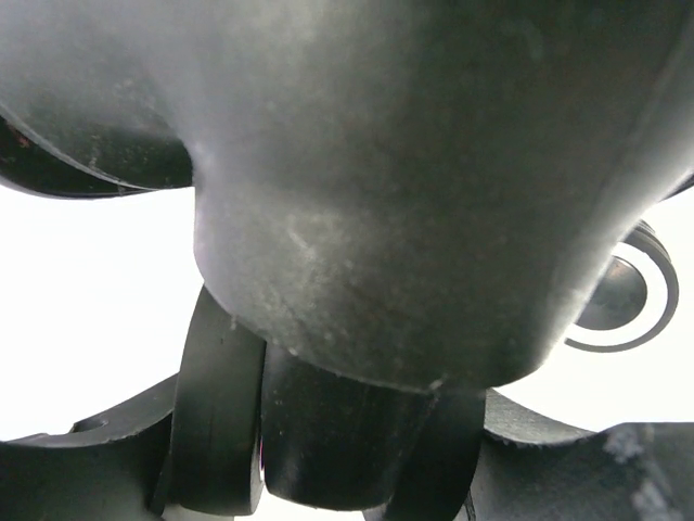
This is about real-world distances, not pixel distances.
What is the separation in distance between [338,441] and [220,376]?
0.076ft

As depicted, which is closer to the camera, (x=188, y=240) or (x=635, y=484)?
(x=635, y=484)

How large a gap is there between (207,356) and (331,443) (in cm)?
2.6

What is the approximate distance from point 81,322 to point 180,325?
0.089 meters

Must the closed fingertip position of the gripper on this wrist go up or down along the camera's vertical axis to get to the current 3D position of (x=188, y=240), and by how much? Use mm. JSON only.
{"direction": "up", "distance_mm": 47}

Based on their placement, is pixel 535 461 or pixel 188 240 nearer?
pixel 535 461

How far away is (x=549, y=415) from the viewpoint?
24.4 cm

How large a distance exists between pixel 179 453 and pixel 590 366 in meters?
0.221

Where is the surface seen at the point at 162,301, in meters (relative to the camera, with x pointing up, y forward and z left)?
(-0.040, 0.447, 0.204)

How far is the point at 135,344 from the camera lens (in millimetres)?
411

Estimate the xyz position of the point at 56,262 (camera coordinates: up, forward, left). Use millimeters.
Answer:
(2, 432, 307)

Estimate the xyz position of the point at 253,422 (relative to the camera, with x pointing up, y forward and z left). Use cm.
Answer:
(-2.7, 7.2, 1.7)

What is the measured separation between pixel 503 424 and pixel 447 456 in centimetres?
1.0

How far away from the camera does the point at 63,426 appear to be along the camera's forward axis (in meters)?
0.338

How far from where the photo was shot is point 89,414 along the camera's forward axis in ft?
1.154

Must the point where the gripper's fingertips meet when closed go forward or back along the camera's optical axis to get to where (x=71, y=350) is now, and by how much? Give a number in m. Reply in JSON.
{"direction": "forward", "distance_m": 0.231}

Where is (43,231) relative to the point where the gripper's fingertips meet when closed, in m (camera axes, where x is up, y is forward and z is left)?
(0.059, 0.299, 0.324)

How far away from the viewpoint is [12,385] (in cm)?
33.9

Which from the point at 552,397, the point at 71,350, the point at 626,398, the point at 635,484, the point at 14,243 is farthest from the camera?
the point at 14,243

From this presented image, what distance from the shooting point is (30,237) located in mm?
437

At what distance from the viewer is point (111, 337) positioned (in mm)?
405

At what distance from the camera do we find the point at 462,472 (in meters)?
0.062

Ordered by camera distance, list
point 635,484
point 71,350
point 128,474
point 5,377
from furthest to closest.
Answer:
1. point 71,350
2. point 5,377
3. point 128,474
4. point 635,484

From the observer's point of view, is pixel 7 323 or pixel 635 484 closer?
pixel 635 484

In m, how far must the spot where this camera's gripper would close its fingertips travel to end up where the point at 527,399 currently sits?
0.160

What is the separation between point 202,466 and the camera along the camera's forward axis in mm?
69

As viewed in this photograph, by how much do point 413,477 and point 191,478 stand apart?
38mm
